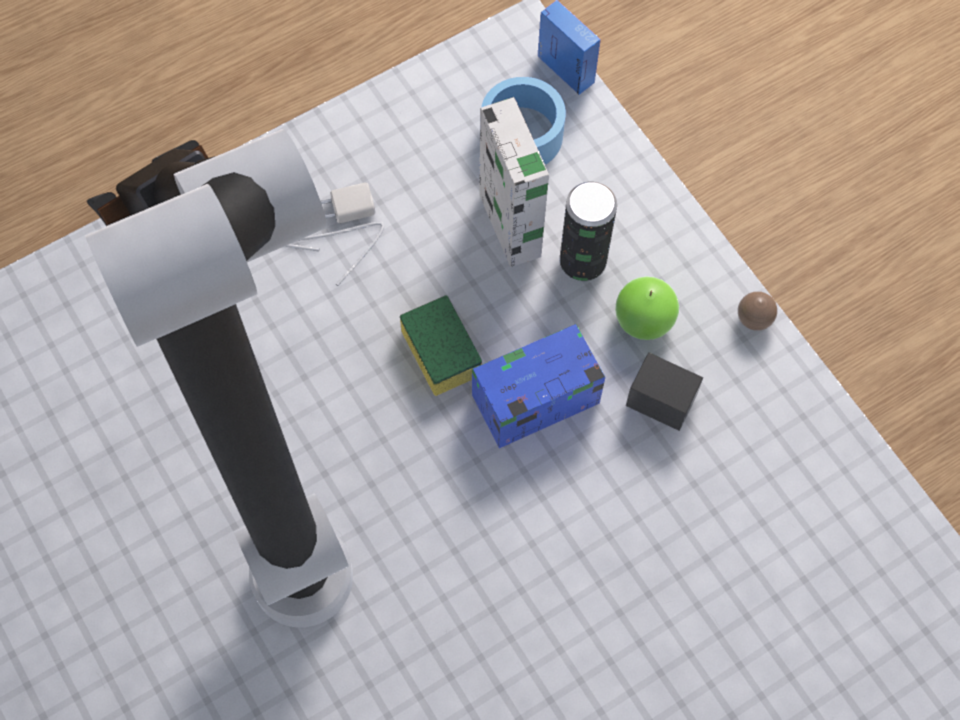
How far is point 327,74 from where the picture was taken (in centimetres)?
246.5

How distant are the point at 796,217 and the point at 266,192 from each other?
150.5cm

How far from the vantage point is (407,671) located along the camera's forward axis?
56.87 inches

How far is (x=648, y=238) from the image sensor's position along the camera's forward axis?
1.640m

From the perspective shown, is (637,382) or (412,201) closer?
(637,382)

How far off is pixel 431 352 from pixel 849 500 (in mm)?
463

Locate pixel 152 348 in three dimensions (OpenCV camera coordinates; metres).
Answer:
(-0.355, -0.012, 1.583)

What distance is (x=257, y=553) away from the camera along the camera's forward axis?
1.342m

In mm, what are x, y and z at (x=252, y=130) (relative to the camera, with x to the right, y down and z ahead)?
(-378, -381, 2420)

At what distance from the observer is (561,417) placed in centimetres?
154.1

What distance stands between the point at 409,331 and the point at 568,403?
0.613 feet

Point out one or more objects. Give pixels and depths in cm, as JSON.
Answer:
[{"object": "box", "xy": [512, 181], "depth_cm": 146.4}, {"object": "can", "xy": [587, 230], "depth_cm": 150.7}]

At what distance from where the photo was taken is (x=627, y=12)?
251.9 centimetres

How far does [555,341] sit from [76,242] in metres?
0.557

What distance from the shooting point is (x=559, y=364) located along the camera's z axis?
1.497m

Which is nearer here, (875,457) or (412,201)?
(875,457)

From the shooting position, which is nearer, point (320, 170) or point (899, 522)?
point (899, 522)

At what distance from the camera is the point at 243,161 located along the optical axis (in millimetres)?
1018
